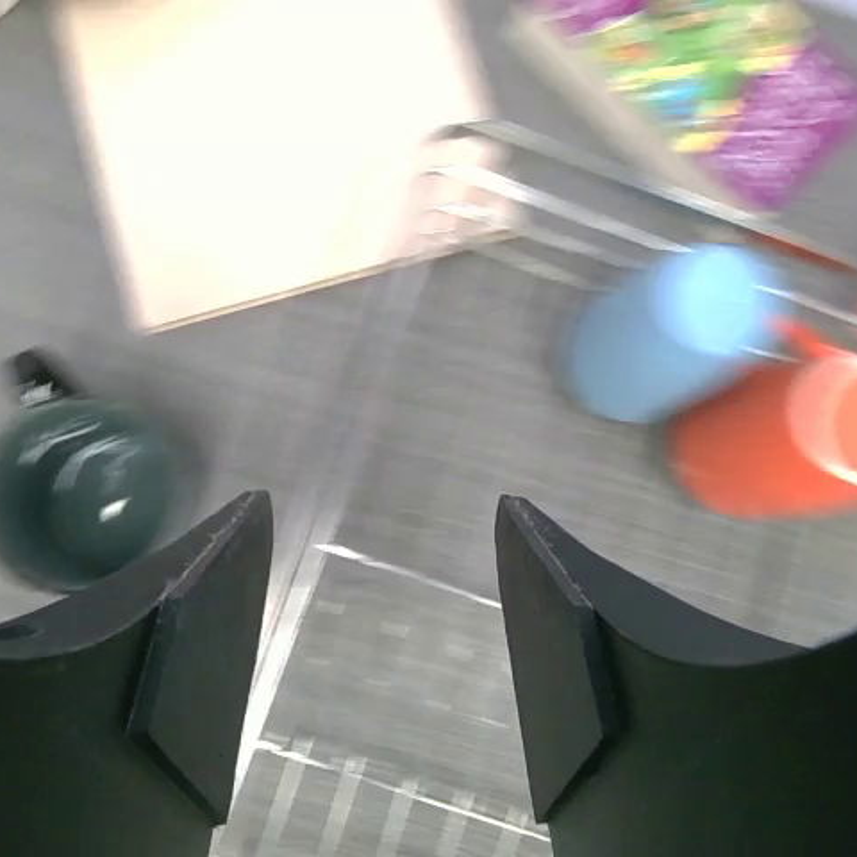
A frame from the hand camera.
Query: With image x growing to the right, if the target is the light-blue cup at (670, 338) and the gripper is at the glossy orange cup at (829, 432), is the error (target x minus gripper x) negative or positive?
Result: negative
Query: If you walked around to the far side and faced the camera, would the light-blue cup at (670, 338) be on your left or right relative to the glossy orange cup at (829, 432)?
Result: right
